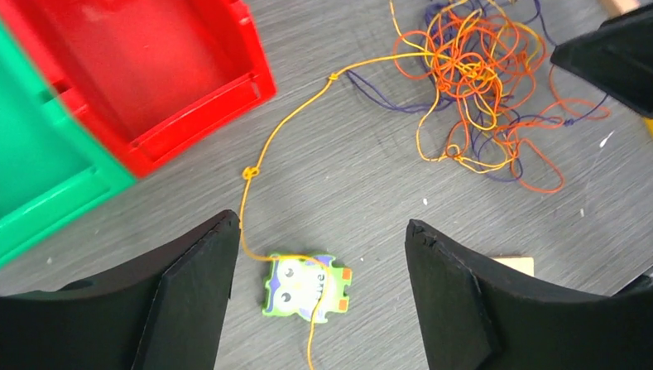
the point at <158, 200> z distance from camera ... 28.1 cm
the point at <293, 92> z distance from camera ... 31.0 cm
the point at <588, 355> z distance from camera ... 5.0 cm
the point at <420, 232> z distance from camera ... 12.4 cm
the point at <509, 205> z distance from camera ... 35.7 cm
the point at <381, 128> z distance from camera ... 32.8 cm
